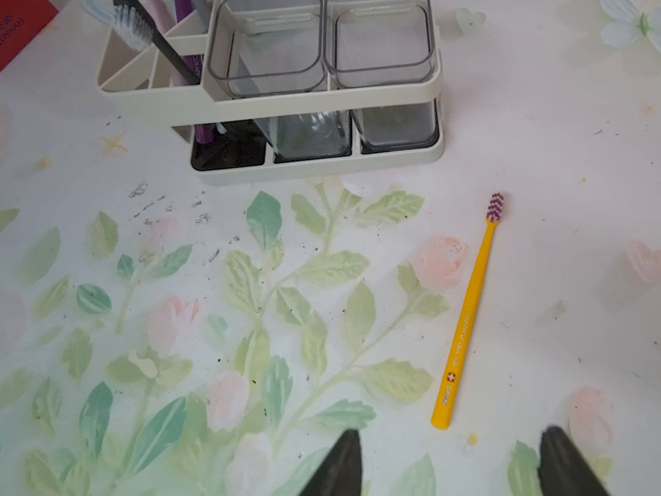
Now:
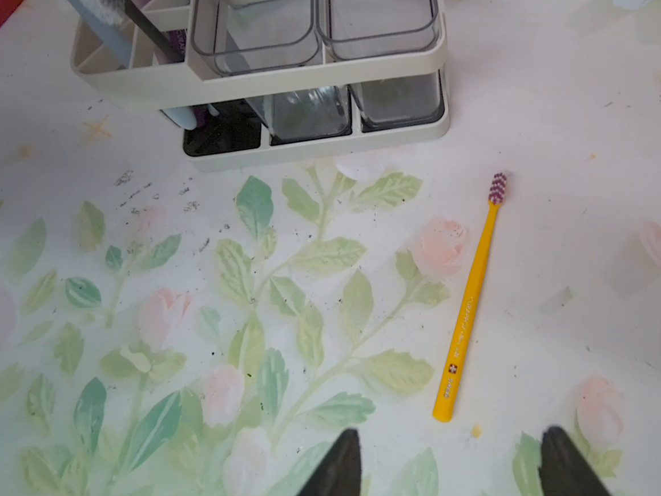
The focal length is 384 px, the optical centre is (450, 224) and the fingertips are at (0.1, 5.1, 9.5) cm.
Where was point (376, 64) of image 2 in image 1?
[376, 92]
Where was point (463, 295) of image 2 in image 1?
[461, 307]
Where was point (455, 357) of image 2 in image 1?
[453, 366]
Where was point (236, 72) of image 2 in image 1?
[246, 95]
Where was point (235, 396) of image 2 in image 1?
[239, 402]
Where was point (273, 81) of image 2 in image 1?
[281, 104]
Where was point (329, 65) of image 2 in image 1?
[333, 92]
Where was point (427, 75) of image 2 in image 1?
[423, 104]
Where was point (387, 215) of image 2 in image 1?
[390, 231]
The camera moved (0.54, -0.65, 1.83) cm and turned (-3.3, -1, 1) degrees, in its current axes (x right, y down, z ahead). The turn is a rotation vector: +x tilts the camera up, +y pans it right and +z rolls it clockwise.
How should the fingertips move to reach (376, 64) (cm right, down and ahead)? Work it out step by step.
In image 1: (376, 92)
Lens distortion: small
With the camera's turn undone = (376, 92) rotated by (3.3, 1, -1) degrees = (379, 69)
Parallax in y = 69 − 64 = 5 px, too small to triangulate
Estimated depth ≈ 24.6 cm
Right of the camera ≈ -4.8 cm
Down from the camera ≈ -9.6 cm
From the fingertips = (right, down, depth) − fingertips = (-4.8, -9.6, 24.6) − (0.1, 5.1, 9.5) = (-4.9, -14.7, 15.1) cm
Would closing now pinch that exact spot? no
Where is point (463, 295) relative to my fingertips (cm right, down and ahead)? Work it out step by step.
In image 1: (461, 307)
Lens distortion: small, but non-square pixels can throw off triangulation
Estimated depth ≈ 29.9 cm
Right of the camera ≈ 1.0 cm
Down from the camera ≈ 5.1 cm
From the fingertips = (right, down, depth) − fingertips = (1.0, 5.1, 29.9) − (0.1, 5.1, 9.5) = (0.9, 0.0, 20.4) cm
Would closing now pinch that exact spot? no
